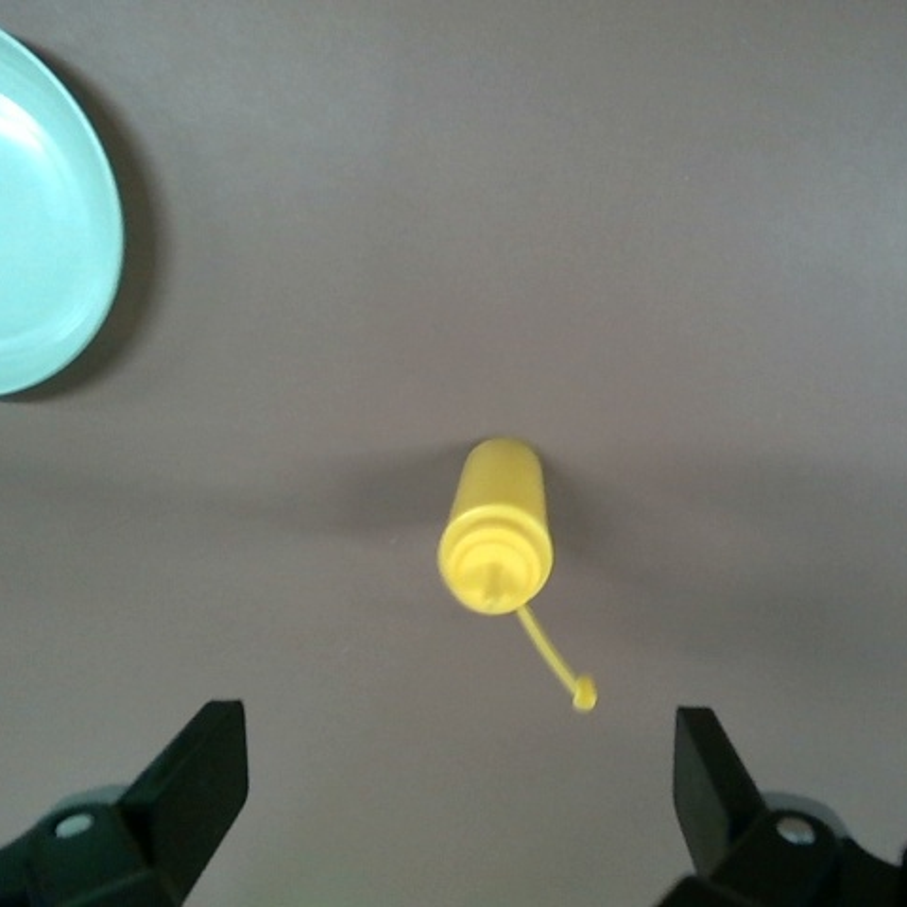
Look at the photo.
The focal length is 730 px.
In the end effector's frame, what displacement reaches the yellow bottle at (497,520)? In centimetres, please. Reply in plain English.

Should be 0.5 cm to the right, 1.7 cm up and 14.0 cm forward.

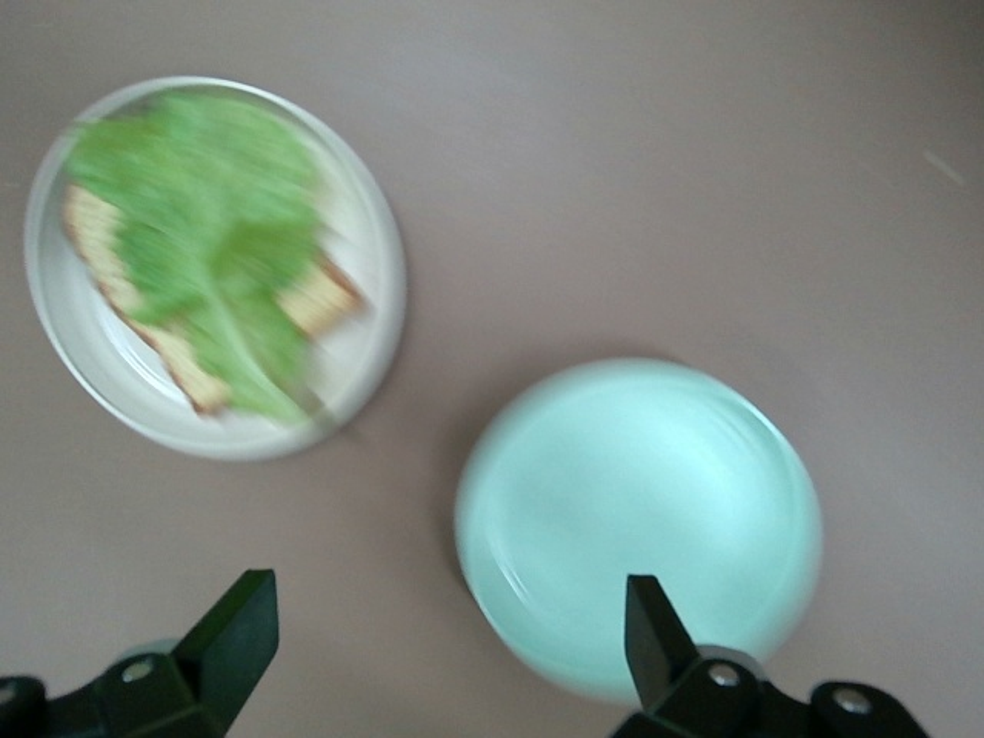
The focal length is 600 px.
In the end effector's frame, what displacement reaches the beige plate at (382,294)? In centimetres, please. Reply in plain English.

Should be 4.9 cm to the left, 8.3 cm up and 17.1 cm forward.

